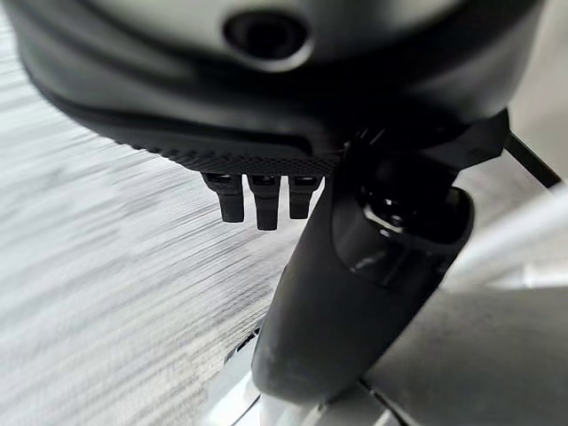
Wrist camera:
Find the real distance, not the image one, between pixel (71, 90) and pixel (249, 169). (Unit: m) approx. 0.053 m
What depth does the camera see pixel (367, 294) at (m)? approx. 0.079 m
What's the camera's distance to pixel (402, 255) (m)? approx. 0.069 m
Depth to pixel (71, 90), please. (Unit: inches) approx. 2.9 in
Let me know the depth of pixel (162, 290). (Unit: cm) approx. 58.7 cm
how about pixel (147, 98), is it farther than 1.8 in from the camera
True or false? true
